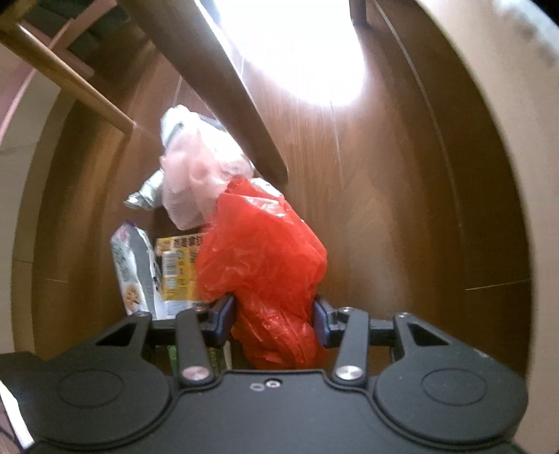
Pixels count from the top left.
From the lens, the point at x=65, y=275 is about 44.4 centimeters away.
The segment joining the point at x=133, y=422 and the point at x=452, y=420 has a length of 6.5 centimeters.
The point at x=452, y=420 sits 3.4 centimeters from the camera.
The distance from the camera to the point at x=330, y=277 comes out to 29.1 centimeters.
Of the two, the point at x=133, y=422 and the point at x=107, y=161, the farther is the point at x=107, y=161.
